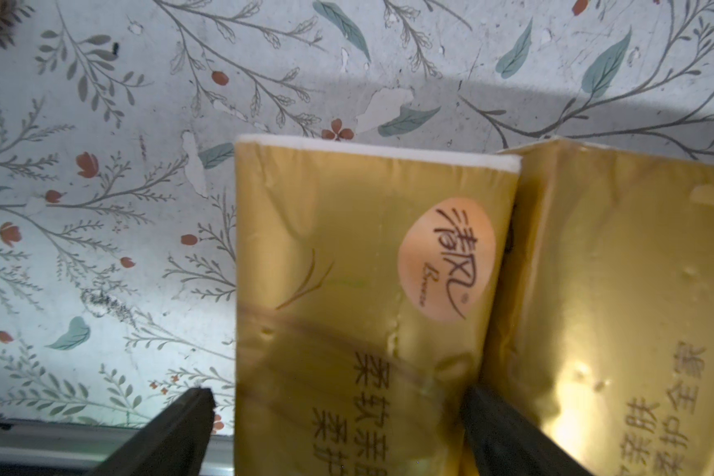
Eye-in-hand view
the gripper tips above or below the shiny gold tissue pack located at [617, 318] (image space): Below.
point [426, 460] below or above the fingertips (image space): Below.
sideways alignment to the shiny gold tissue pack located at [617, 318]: Right: 7.6 cm.
